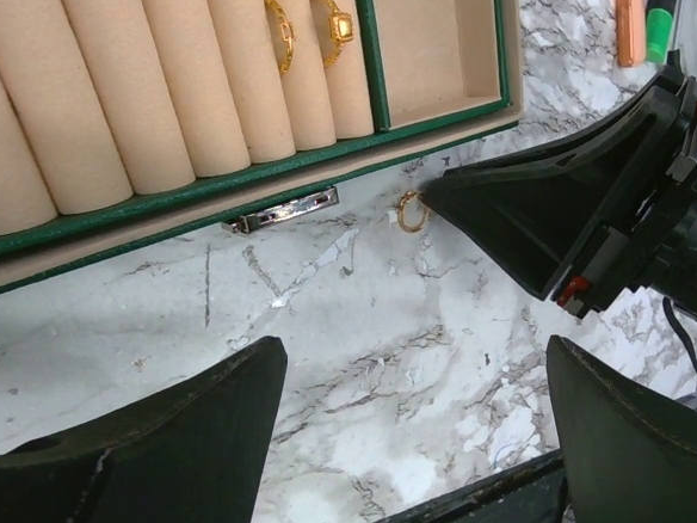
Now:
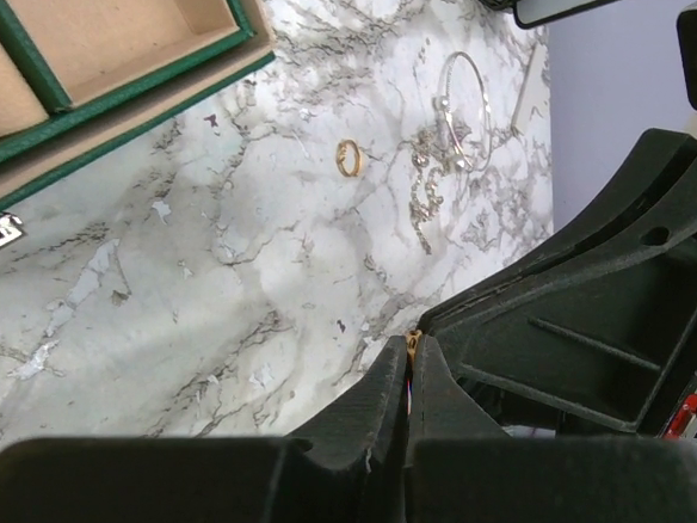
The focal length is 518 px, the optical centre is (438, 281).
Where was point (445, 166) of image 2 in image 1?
hidden
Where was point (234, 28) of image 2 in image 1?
[497, 97]
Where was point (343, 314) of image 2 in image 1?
[491, 350]
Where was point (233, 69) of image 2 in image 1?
[489, 127]
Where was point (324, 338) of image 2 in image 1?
[470, 364]
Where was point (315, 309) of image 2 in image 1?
[471, 336]
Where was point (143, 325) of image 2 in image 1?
[352, 299]
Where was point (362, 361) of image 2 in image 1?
[493, 397]
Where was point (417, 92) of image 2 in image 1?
hidden
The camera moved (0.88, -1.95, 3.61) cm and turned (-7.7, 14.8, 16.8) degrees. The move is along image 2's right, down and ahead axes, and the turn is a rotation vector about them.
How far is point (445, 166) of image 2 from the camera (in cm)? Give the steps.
Same point in image 1: hidden, so can't triangulate
Depth ≈ 43.2 cm
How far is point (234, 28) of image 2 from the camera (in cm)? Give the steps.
Same point in image 1: (497, 97)
Lens distortion: small
Corrected for the turn = (497, 97) rotated by (7.7, -14.8, -16.8) degrees = (292, 21)
Disparity in x = 292 − 234 = 58 px
Pixels from centre = 292 − 438 = -146 px
Depth = (focal length × move right − pixels from centre × move ahead) ÷ disparity = (518 × 0.88 − (-146) × 3.61) ÷ 58 = (455.84 − (-527.06)) ÷ 58 = 982.9 ÷ 58 = 16.9 cm
